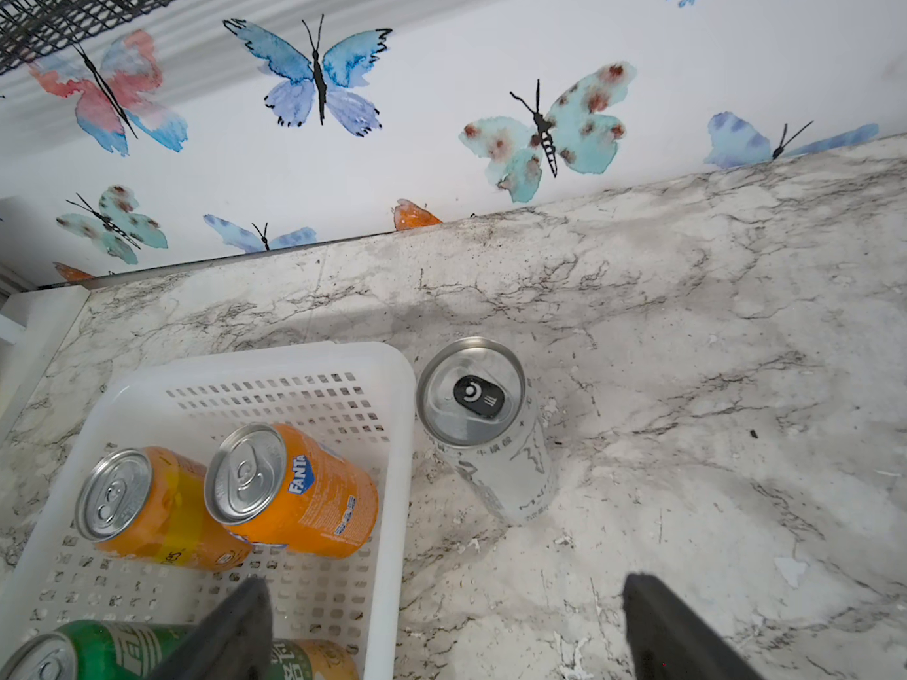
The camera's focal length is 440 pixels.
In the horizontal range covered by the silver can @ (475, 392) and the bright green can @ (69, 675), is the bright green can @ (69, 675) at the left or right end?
left
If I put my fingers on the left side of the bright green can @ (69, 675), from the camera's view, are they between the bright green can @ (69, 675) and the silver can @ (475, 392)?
no
